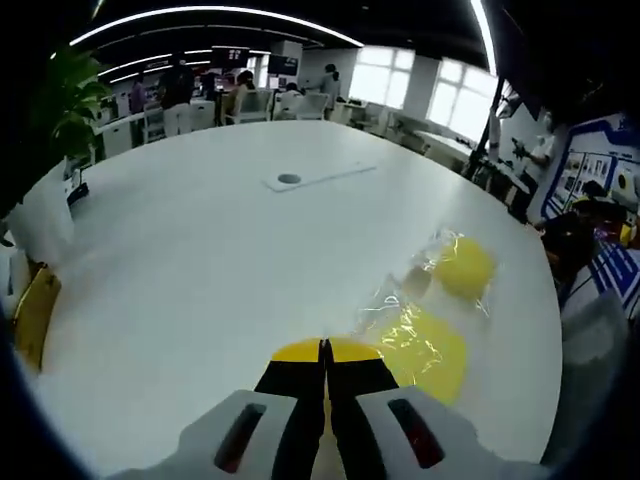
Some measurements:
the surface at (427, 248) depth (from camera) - 279 millimeters.
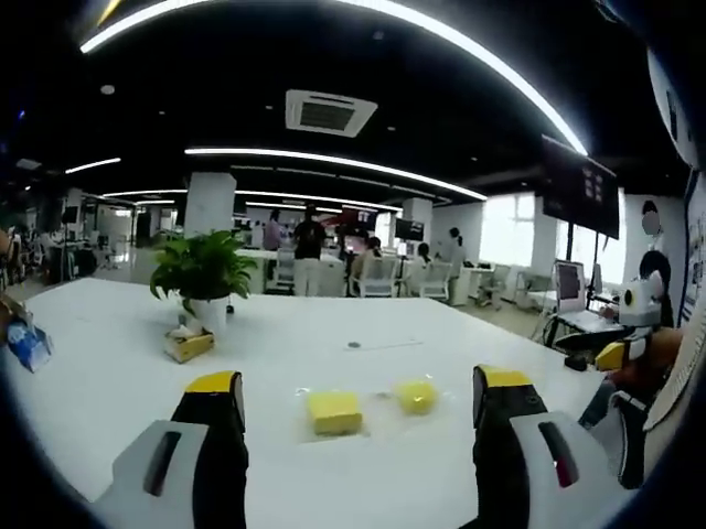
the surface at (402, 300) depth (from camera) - 1380 millimeters.
